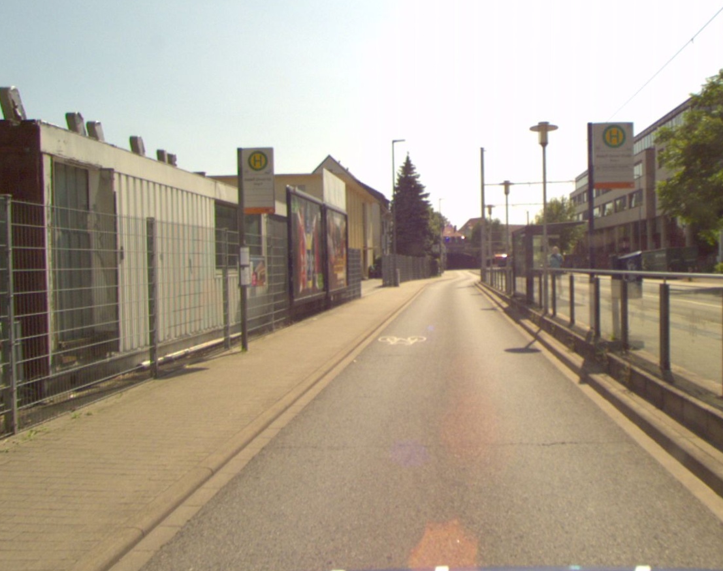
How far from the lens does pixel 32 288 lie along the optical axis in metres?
6.02

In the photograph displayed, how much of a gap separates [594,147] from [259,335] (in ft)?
24.9

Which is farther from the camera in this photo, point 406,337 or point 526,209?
point 526,209

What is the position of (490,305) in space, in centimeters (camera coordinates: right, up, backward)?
(509, -79, -2247)

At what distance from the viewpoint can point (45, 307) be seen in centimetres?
688

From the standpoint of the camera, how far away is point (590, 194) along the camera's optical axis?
980cm

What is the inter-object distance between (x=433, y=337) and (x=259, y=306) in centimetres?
396

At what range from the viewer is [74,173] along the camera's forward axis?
7.45m

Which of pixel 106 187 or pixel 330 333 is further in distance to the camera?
pixel 330 333

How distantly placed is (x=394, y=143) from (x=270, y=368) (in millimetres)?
29476

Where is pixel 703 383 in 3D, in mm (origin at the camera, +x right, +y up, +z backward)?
(3724, -1060, -6003)

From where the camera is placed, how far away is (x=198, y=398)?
758 centimetres

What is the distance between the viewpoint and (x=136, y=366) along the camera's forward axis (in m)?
8.67

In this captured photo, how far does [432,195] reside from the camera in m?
61.7

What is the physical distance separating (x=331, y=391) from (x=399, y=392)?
95 cm

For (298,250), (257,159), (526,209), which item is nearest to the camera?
(257,159)

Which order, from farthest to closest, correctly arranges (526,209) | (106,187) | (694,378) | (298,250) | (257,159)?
(526,209) > (298,250) > (257,159) > (106,187) > (694,378)

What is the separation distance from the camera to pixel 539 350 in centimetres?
1127

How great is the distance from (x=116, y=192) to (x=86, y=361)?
2220mm

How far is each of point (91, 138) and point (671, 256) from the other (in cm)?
4351

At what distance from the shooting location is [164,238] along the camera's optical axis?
31.0 feet

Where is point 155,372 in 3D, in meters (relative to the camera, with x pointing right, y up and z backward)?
(-2.55, -1.11, -8.07)
